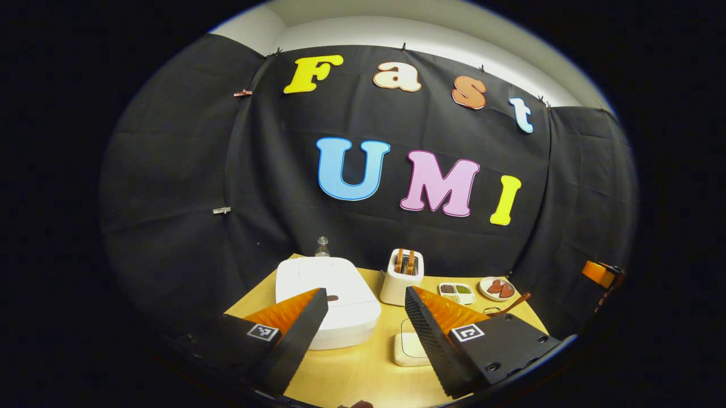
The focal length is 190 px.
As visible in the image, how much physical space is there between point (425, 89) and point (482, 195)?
0.633m

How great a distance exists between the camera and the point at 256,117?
70.9cm

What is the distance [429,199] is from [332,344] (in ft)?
2.329

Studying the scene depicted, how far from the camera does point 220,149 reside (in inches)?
25.42

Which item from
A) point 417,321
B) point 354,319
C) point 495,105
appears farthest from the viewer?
point 495,105

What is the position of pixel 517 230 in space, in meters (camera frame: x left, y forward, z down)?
(-0.853, 0.728, 0.139)

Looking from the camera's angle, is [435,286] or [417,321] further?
[435,286]

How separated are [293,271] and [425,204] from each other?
608mm

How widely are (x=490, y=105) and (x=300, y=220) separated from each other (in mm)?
1177

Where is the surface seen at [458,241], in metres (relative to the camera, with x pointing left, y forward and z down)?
(-0.457, 0.781, 0.183)

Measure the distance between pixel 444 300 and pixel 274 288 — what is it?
661 millimetres

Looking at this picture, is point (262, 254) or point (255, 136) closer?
point (255, 136)

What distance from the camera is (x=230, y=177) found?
0.741 metres

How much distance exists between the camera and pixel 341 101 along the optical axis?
0.707 m

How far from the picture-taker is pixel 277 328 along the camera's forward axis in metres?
0.073

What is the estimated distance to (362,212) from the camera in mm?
811

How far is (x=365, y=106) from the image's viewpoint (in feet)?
2.317

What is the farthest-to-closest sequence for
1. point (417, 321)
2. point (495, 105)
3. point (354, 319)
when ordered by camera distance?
point (495, 105), point (354, 319), point (417, 321)

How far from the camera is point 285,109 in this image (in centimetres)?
73.3

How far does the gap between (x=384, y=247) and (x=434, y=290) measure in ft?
1.074

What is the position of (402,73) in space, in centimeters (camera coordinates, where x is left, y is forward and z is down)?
(-19.0, 63.3, -74.8)

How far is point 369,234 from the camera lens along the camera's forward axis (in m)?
0.826

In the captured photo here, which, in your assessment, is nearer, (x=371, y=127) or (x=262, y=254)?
(x=371, y=127)
